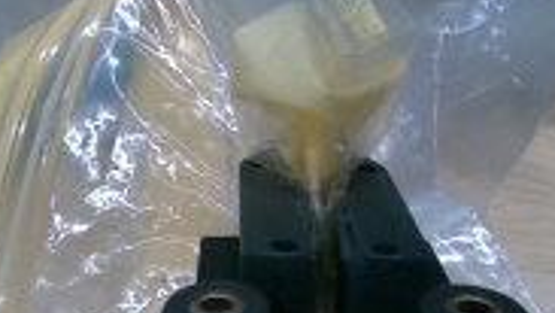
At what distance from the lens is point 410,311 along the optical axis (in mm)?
79

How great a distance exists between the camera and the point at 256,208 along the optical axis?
0.298 ft

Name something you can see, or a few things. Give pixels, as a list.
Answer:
- yellow plastic bag (68,229)

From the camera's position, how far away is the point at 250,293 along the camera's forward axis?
74mm

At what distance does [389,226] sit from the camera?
0.086m

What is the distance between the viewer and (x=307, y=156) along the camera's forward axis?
0.104 metres

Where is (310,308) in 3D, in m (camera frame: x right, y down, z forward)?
(0.004, 0.019, 0.081)

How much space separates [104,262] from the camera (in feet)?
0.456

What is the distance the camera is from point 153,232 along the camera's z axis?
5.47 inches

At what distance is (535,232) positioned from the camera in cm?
22.7

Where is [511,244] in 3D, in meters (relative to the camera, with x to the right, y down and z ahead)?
(0.079, 0.030, 0.224)
